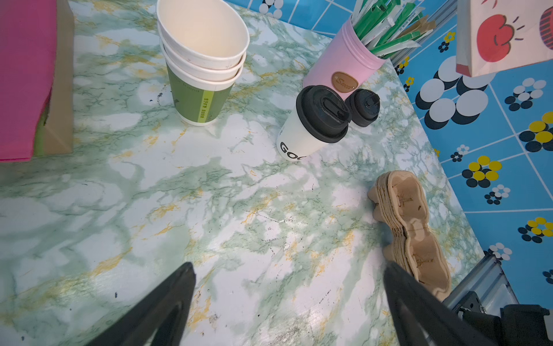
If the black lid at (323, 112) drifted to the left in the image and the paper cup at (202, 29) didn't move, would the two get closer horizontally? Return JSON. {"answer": "yes"}
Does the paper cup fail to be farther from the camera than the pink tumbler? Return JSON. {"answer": "yes"}
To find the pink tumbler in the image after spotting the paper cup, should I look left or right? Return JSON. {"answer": "right"}
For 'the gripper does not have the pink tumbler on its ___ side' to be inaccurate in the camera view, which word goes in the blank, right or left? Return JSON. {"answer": "right"}
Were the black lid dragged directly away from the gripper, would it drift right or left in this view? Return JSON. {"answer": "right"}
